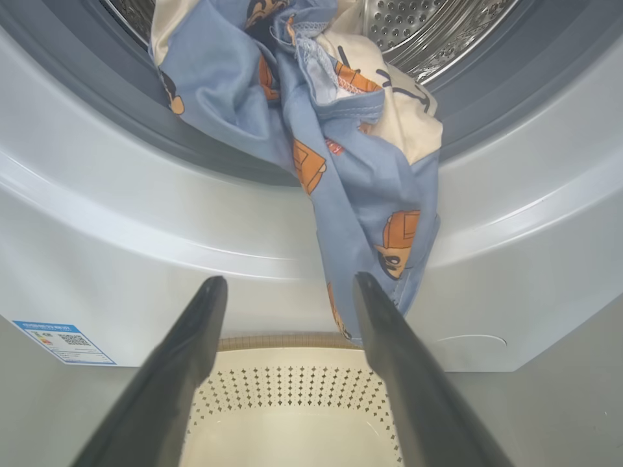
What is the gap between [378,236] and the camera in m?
0.18

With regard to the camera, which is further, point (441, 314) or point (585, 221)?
point (441, 314)

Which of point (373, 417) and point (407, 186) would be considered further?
point (373, 417)

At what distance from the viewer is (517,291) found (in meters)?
0.28

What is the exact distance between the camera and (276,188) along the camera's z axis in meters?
0.21

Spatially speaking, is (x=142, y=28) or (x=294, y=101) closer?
(x=294, y=101)

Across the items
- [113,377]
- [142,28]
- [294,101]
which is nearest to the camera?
[294,101]

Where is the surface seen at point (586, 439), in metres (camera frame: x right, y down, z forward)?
(0.333, 0.249, 0.384)

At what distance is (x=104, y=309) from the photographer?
0.916 ft

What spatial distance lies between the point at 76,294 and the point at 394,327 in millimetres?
286

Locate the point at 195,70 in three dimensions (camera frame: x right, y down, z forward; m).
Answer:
(-0.051, -0.073, 0.138)

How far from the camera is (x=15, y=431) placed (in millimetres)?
361

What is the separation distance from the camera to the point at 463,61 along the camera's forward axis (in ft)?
0.69

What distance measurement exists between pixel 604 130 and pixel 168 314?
34.7 centimetres

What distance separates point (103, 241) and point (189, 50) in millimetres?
150

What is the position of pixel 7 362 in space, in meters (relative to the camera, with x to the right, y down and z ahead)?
(-0.403, 0.172, 0.398)

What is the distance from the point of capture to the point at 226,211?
225 millimetres

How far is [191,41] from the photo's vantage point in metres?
0.14

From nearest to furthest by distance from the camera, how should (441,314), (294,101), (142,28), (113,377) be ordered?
(294,101) < (142,28) < (441,314) < (113,377)

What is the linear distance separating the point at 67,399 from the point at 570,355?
2.230 feet

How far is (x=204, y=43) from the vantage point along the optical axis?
0.13 m

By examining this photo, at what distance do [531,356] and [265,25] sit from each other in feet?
1.49

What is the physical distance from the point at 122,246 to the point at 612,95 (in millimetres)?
312
